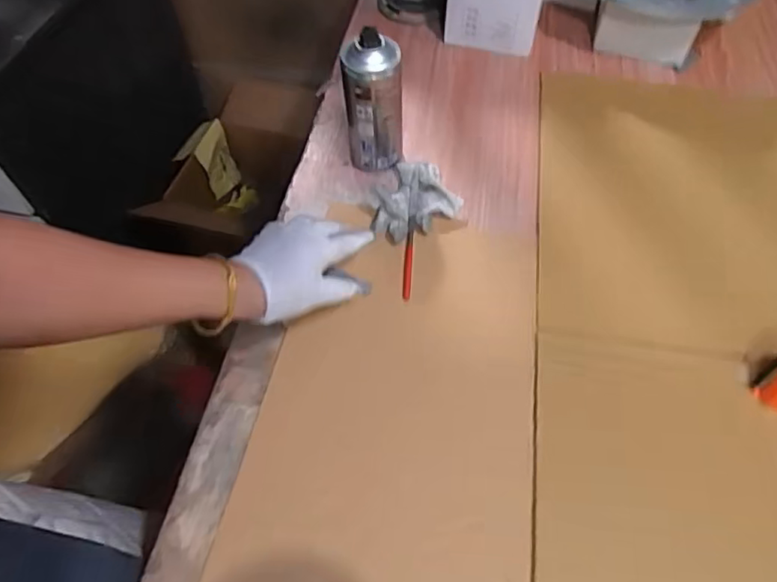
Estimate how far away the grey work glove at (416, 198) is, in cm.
65.3
